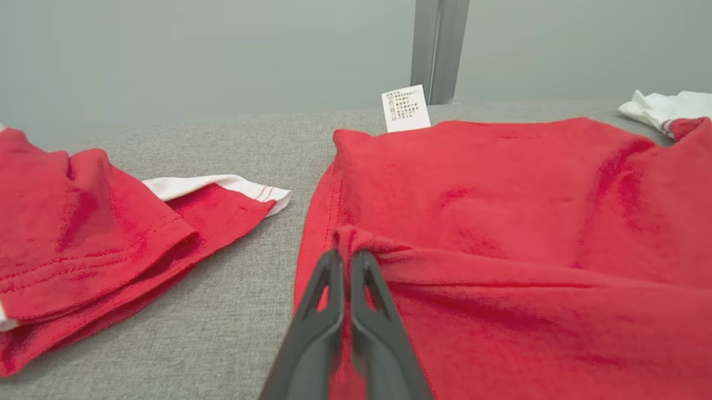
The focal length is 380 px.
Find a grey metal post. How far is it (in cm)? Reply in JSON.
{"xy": [445, 38], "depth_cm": 54.9}
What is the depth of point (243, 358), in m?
0.142
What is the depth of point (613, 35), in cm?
53.9
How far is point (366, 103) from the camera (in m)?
0.616
